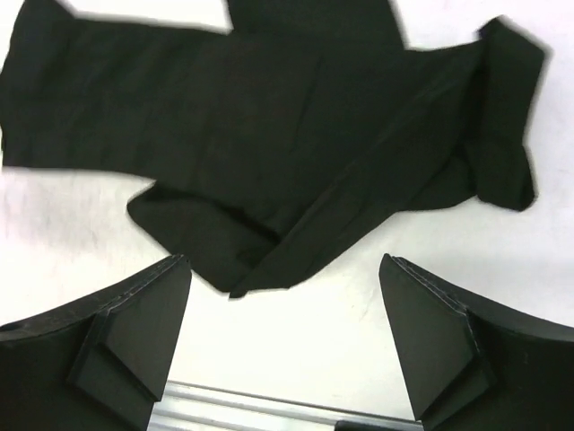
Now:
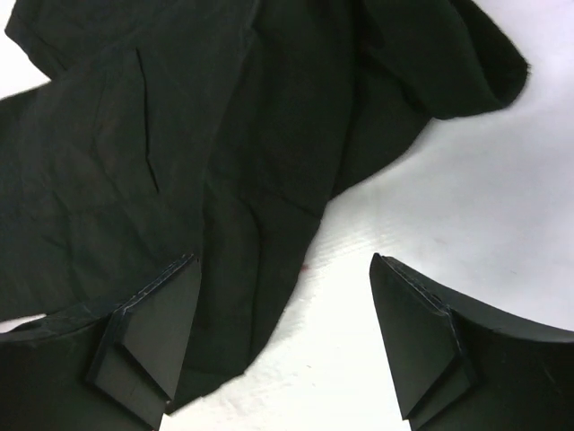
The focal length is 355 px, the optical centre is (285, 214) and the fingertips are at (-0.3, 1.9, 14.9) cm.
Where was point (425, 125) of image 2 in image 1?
[468, 198]
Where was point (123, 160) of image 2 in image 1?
[279, 118]
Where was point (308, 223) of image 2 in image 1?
[378, 218]
